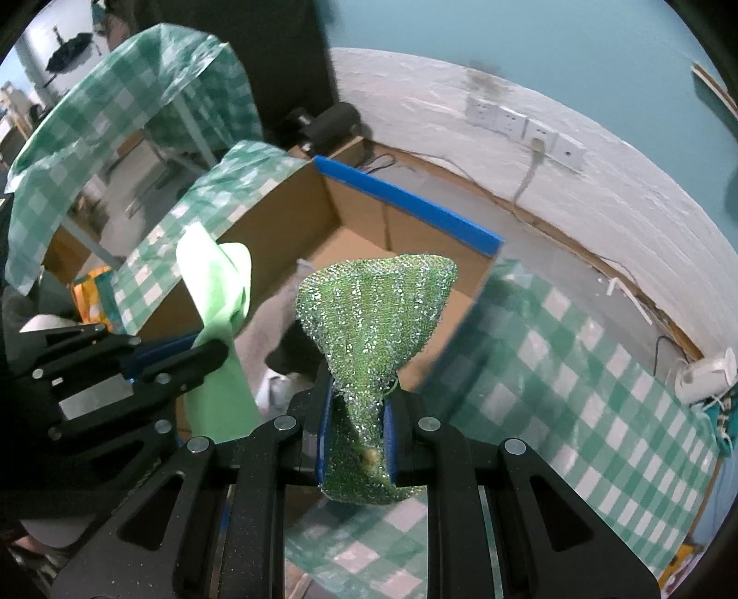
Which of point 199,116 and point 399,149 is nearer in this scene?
point 199,116

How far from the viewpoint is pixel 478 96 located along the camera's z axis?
55.5 cm

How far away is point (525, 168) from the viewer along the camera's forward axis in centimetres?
63.4

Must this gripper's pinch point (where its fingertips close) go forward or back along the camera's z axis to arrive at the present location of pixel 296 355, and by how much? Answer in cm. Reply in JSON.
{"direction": "forward", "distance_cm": 9.0}

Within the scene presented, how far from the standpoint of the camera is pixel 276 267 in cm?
33.9

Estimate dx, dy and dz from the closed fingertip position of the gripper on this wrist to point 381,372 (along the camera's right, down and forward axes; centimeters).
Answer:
(0.7, -1.0, -3.2)

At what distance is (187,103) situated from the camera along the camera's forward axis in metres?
0.397

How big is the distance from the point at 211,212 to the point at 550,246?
35.05 inches

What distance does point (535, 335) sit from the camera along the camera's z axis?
10.16 inches

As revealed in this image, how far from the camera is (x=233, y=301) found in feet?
0.502

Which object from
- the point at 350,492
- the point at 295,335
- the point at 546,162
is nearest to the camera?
the point at 350,492

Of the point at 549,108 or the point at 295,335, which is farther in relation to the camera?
the point at 549,108

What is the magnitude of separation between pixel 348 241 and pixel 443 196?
622 millimetres

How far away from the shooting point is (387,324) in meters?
0.101

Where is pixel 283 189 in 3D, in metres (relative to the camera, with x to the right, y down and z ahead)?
(-0.078, -0.117, 0.285)

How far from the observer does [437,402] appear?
0.251m

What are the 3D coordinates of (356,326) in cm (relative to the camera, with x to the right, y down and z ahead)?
(0.0, 1.0, 10.4)

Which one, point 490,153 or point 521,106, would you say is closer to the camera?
point 521,106

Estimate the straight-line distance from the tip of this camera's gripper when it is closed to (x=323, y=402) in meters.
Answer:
0.043

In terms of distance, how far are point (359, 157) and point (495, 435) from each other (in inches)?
37.71

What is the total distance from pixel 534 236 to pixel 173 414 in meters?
0.923

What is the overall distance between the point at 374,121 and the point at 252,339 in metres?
0.917

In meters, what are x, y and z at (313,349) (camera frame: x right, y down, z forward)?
(-0.034, 0.040, 0.221)

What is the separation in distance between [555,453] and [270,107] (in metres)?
1.015

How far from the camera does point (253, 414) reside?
154mm

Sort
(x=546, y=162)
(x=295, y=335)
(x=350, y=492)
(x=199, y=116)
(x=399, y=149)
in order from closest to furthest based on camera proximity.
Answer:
1. (x=350, y=492)
2. (x=295, y=335)
3. (x=199, y=116)
4. (x=546, y=162)
5. (x=399, y=149)

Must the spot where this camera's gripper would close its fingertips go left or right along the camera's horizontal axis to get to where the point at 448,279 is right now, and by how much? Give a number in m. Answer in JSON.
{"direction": "right", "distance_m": 0.033}
